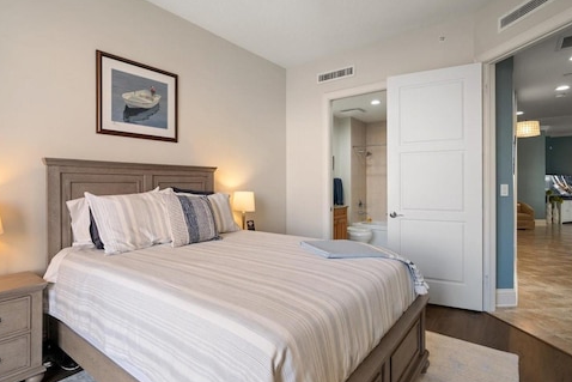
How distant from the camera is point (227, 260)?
1.76 m

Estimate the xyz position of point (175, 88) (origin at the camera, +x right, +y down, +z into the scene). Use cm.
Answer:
(-110, -101, 296)

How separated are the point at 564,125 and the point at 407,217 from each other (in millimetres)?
7867

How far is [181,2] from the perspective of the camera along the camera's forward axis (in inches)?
110

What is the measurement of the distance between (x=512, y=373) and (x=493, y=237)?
139 centimetres

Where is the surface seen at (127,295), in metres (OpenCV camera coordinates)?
(-0.72, 0.47, 1.34)

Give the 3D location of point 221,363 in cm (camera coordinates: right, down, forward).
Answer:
(-20, 53, 95)

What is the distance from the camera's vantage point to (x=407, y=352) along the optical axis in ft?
5.92

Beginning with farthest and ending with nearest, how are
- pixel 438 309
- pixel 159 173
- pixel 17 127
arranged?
pixel 438 309, pixel 159 173, pixel 17 127

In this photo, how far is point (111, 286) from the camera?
4.69 feet

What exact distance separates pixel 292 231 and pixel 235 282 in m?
3.09

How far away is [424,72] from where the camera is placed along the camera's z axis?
3.36 m

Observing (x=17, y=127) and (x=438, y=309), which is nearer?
(x=17, y=127)

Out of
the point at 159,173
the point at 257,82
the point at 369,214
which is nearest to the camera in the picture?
the point at 159,173

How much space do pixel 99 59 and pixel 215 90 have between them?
4.16ft

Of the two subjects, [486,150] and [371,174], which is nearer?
[486,150]

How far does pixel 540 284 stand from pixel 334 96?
3.33 m

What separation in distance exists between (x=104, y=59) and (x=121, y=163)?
0.86 meters

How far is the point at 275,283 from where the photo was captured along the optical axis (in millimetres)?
1369

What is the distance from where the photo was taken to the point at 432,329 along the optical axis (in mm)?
2757

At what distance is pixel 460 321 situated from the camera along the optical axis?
295cm

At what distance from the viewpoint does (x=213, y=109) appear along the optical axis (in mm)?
3397

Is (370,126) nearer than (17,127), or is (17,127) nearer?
(17,127)
